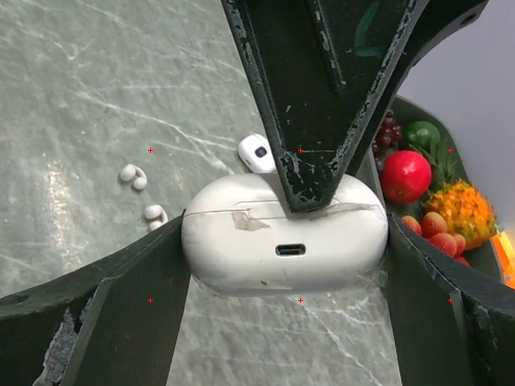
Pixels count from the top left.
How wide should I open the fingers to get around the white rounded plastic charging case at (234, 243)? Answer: 0.031 m
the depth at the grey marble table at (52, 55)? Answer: 0.427 m
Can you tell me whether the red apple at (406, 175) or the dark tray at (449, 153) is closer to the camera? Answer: the red apple
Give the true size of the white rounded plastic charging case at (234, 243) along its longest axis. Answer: 0.064 m
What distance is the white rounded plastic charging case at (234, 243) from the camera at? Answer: 0.123 m
